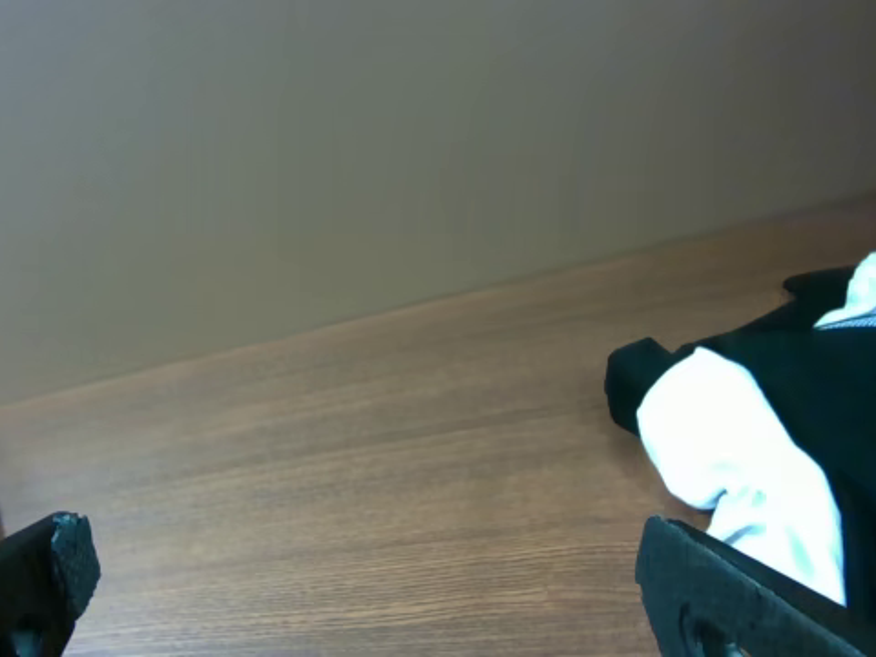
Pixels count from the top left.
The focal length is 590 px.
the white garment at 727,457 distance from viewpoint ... 28.8 cm.
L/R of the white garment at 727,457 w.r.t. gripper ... Right.
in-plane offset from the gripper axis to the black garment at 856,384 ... Right 26.6 cm, down 9.1 cm.
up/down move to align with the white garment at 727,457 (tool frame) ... Down 10.7 cm.
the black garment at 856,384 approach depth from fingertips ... 20.8 cm.
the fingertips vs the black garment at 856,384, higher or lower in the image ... Lower.
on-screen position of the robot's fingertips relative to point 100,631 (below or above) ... Above.
